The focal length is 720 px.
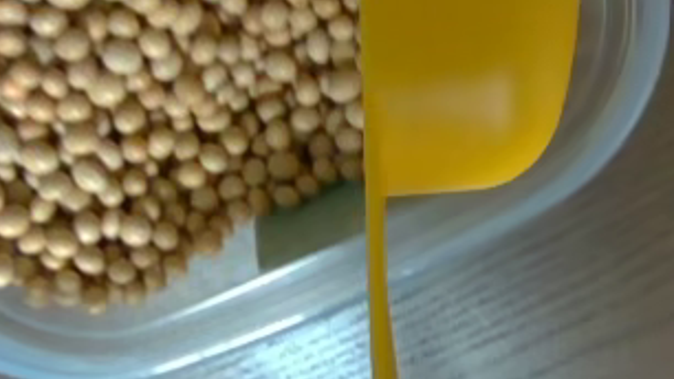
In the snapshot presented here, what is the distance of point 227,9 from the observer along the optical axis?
163 millimetres

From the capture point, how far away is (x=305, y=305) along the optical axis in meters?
0.15

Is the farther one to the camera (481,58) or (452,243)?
(452,243)

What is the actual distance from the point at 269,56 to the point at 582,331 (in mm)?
155

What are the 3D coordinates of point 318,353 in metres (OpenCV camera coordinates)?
(-0.006, 0.057, 0.243)

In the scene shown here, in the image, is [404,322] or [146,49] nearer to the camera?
[146,49]

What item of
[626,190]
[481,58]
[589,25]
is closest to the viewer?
[481,58]

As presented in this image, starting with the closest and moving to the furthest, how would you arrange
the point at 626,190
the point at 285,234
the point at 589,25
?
1. the point at 589,25
2. the point at 285,234
3. the point at 626,190

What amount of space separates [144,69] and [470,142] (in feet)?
0.26

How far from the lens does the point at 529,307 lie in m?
0.24

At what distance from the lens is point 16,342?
14.8 centimetres

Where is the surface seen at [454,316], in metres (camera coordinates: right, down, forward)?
(0.041, 0.044, 0.242)

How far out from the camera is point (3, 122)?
153mm

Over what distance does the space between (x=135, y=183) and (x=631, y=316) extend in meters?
0.18

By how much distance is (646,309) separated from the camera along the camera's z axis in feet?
0.82

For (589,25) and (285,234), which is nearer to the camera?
(589,25)

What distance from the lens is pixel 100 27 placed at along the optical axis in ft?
0.49

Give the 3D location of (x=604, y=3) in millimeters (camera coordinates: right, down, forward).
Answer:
(52, -36, 138)

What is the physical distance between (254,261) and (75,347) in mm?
42

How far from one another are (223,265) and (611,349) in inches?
6.36

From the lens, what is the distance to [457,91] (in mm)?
107

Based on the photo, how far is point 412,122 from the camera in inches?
4.29
